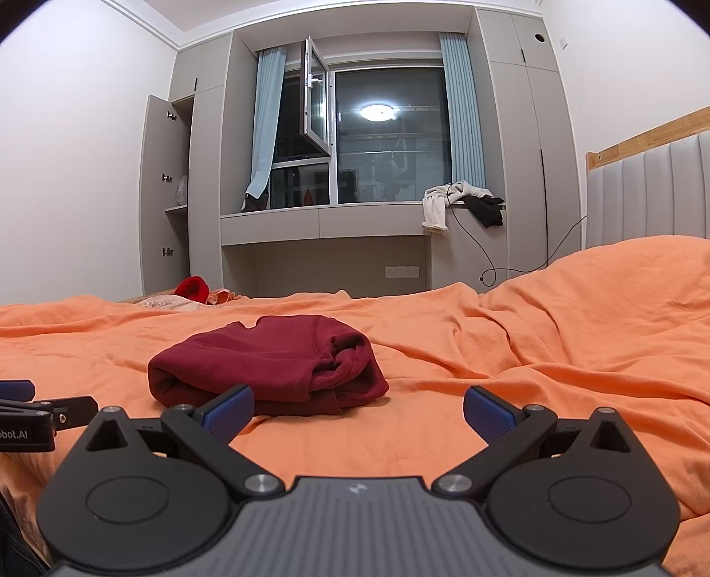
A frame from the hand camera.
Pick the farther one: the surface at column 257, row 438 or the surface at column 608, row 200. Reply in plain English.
The surface at column 608, row 200 is deeper.
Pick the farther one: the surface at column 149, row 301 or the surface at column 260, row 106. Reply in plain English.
The surface at column 260, row 106 is deeper.
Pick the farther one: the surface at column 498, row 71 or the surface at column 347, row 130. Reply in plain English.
The surface at column 347, row 130 is deeper.
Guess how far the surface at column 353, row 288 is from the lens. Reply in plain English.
Somewhere near 2.43 m.
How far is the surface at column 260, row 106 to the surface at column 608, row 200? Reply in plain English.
Around 2.44 m, point to point.
